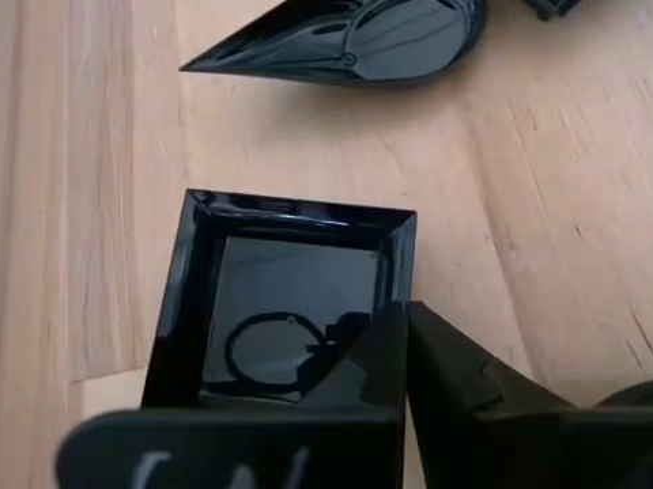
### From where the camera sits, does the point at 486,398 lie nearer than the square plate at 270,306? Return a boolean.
true

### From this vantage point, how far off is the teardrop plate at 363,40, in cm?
14.3

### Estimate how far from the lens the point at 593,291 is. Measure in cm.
11.7

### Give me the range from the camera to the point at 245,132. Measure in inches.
6.2

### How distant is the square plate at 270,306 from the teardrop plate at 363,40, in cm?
9.0

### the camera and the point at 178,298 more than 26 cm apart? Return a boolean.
false

